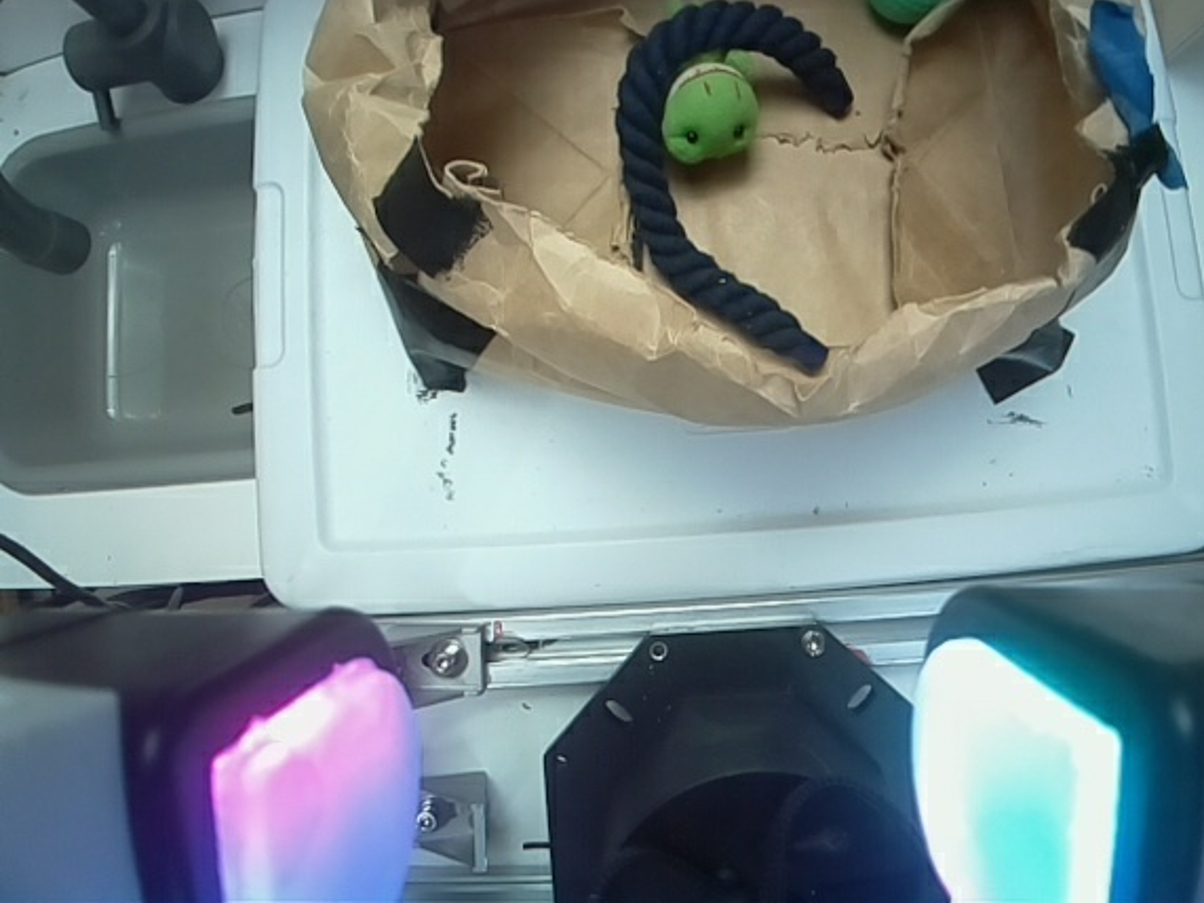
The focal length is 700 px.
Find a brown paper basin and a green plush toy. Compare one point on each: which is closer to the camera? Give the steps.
Brown paper basin: at (509, 294), depth ≈ 18.2 cm
Green plush toy: at (711, 112), depth ≈ 25.5 cm
Compare the depths: 18.2 < 25.5
Closer to the camera: brown paper basin
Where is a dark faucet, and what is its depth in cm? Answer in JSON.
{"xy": [117, 17], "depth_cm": 28.1}
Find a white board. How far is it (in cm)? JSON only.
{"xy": [739, 503], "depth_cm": 28.6}
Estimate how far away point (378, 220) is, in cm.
18.3
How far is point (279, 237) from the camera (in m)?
0.30
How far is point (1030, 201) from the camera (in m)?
0.28
